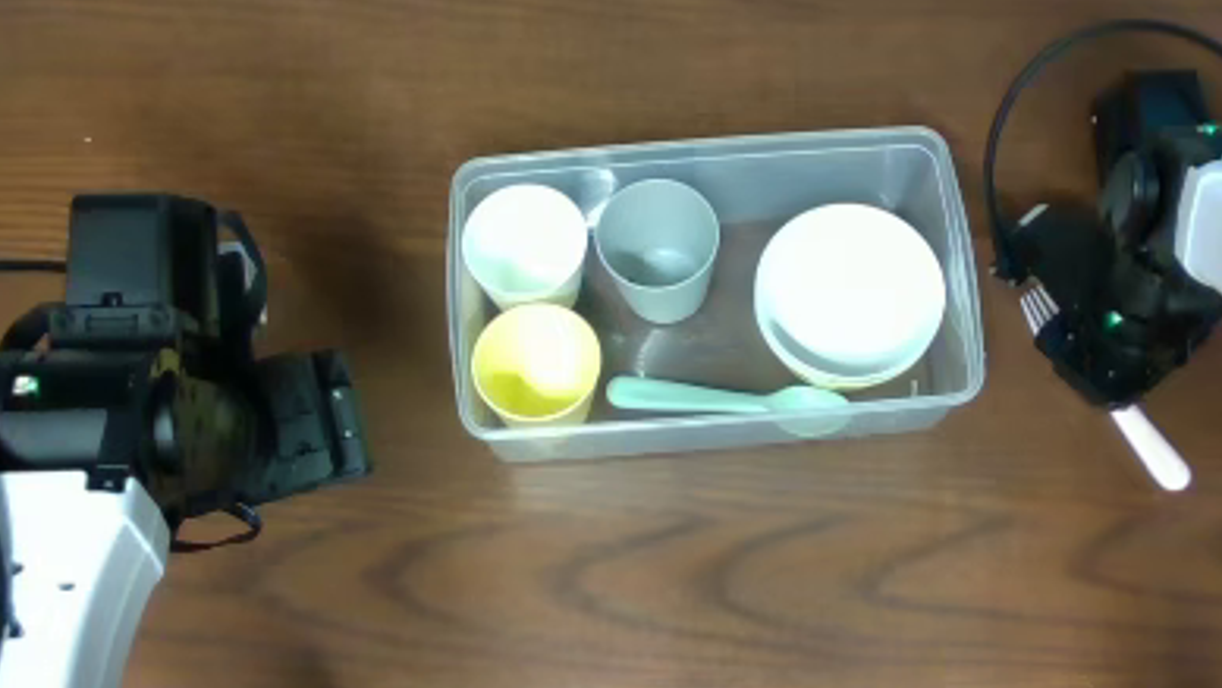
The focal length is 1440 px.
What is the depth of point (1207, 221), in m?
0.654
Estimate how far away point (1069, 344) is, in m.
0.853
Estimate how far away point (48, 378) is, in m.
0.513
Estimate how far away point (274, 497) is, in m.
0.690
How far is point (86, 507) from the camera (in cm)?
48.2
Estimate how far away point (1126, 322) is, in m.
0.805
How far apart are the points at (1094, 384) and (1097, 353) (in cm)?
2.0
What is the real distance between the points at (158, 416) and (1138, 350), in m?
0.552
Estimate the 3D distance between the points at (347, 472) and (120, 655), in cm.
21.6
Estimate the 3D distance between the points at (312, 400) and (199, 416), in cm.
13.8
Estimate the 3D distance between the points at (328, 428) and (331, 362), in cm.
3.4
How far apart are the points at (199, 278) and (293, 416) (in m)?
0.106
